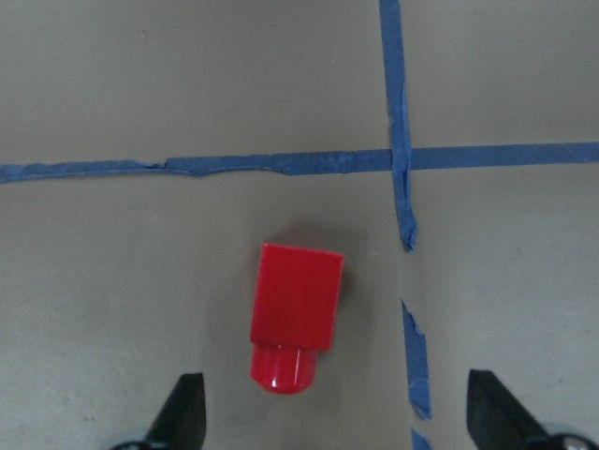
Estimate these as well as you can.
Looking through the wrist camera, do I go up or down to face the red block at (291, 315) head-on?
up
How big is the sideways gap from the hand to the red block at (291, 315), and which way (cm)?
1.5 left
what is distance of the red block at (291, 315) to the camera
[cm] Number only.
16.2
